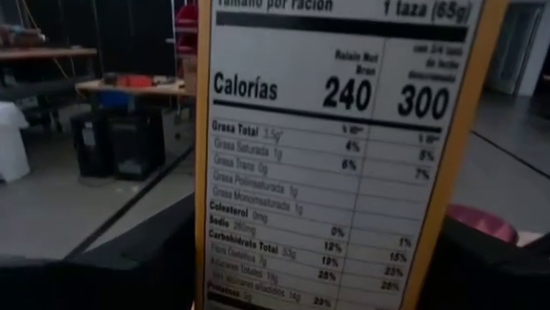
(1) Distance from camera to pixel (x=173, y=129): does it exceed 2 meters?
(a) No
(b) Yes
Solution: b
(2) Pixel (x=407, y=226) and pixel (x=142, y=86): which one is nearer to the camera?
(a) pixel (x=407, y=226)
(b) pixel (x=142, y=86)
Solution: a
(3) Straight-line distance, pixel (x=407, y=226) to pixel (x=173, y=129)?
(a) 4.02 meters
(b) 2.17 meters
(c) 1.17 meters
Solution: a
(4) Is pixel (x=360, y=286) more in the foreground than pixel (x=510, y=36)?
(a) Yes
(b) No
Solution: a
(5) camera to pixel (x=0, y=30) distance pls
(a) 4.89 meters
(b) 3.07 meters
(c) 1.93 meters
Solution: b
